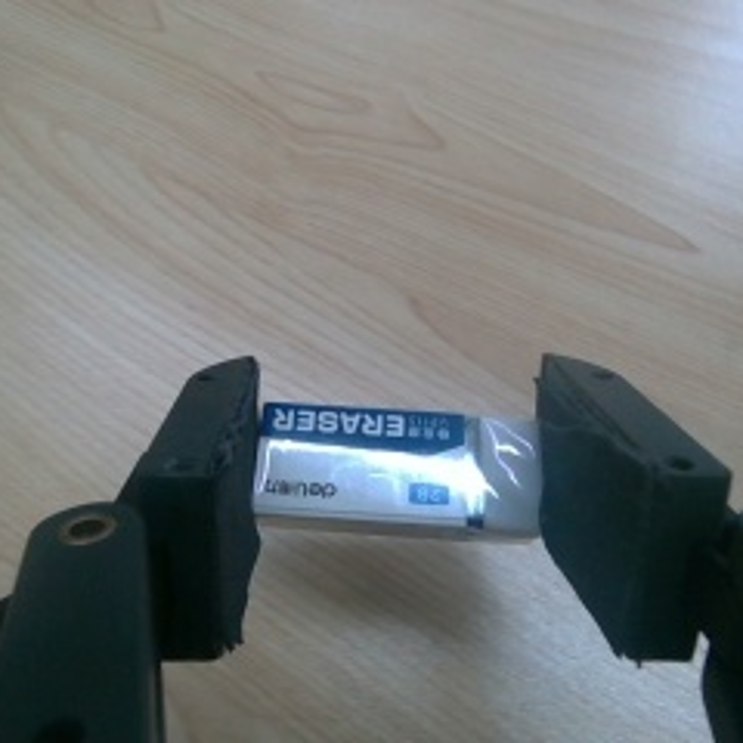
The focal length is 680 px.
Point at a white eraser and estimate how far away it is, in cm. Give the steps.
Position in the image: (388, 472)
Endpoints: (259, 462), (540, 482)
Size in pixels = sqrt((540 - 259)**2 + (482 - 462)**2) = 282 px
Actual size ~ 3.7 cm
Depth = focal length * actual size / size in pixels = 680 * 3.7 / 282 = 8.9 cm
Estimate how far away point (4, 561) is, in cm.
13.9
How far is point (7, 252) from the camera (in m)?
0.17
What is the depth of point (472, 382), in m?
0.16
